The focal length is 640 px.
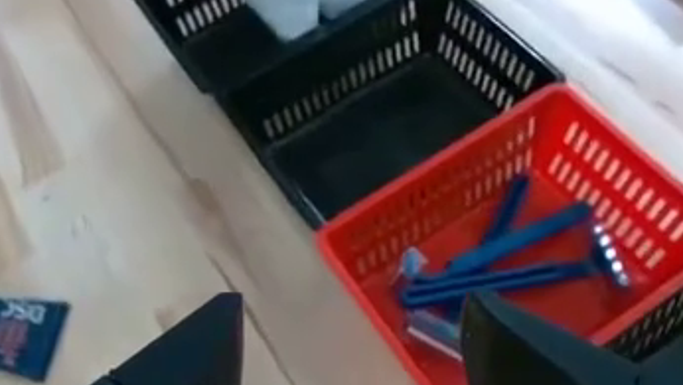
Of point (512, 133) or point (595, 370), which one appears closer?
point (595, 370)

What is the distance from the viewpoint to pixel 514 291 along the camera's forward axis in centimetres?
33.6

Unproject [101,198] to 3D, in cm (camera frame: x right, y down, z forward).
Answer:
(-15.1, 0.4, 39.8)

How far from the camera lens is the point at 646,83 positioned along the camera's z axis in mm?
401

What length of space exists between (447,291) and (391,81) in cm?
15.7

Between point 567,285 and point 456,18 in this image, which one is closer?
point 567,285

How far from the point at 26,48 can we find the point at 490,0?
34.1 cm

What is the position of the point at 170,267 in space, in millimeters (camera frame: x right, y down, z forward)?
(-99, 44, 368)

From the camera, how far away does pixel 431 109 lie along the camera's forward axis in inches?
16.01

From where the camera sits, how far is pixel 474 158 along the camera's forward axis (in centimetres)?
33.7

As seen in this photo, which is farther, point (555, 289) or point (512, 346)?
point (555, 289)

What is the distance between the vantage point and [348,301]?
34.6 centimetres

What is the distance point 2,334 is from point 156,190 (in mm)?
120

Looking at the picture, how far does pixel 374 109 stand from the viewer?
41.1 centimetres

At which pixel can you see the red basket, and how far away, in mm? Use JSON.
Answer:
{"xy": [664, 212], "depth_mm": 311}

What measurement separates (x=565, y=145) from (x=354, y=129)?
0.12 metres

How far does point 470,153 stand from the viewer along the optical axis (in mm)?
331

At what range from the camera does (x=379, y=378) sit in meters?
0.32
